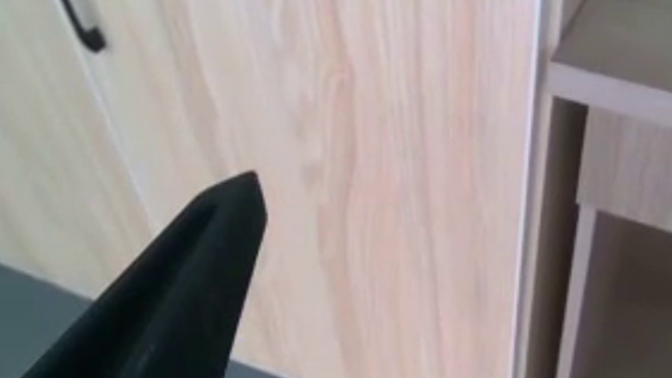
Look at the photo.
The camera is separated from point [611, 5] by 571 mm.
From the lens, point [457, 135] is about 632 mm away.
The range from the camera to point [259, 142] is 777 mm.
